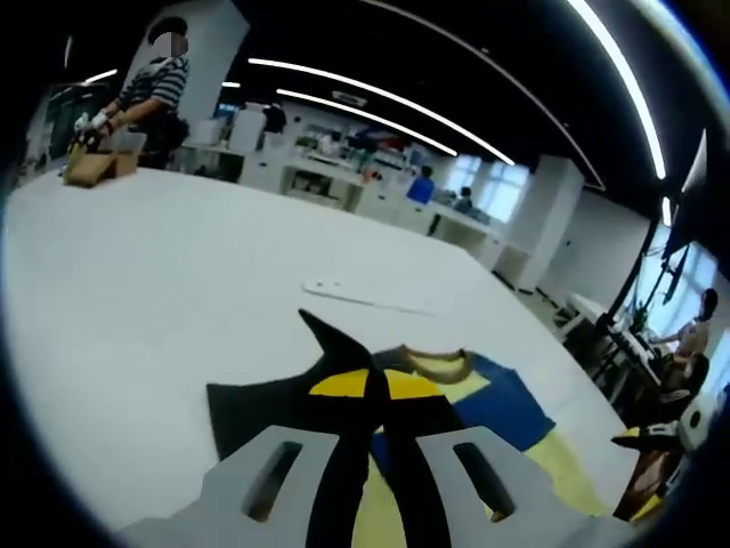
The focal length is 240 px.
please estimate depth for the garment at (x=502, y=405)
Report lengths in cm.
28.0 cm
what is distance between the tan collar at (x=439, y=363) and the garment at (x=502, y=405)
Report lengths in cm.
12.3 cm
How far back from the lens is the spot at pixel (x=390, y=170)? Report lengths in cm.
237.6 cm
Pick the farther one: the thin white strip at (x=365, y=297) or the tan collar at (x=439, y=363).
The thin white strip
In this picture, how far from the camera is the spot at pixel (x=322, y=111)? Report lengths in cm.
521.8 cm
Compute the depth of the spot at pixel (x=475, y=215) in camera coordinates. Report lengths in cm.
394.2 cm
